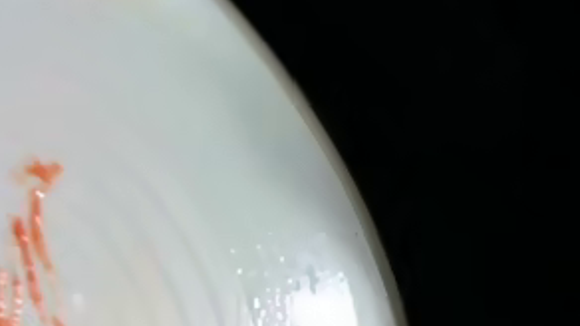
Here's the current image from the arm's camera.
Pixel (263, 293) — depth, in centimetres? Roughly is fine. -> 11 centimetres
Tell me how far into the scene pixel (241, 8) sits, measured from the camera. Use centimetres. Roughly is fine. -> 11 centimetres
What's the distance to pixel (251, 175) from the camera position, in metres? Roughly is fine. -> 0.11 metres
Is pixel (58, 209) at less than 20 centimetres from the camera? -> yes
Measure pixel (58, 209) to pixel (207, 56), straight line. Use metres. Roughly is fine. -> 0.04 metres
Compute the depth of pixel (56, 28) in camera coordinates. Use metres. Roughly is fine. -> 0.12 metres
